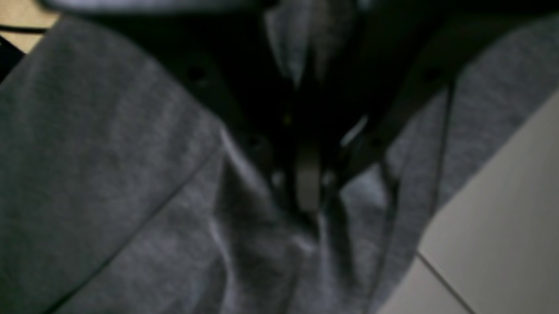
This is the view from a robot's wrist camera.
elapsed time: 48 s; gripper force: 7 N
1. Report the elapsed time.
The elapsed time is 48 s.
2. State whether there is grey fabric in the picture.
Yes, there is grey fabric in the picture.
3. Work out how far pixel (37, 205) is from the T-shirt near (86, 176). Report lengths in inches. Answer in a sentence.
It's about 1.1 inches.
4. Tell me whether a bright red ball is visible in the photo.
No, there is no bright red ball visible.
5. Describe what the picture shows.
A blurry close-up shows bunched, dark grey fabric with a dark gripper over it, and a pale grey surface at the lower right.
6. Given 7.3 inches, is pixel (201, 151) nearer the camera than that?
Yes
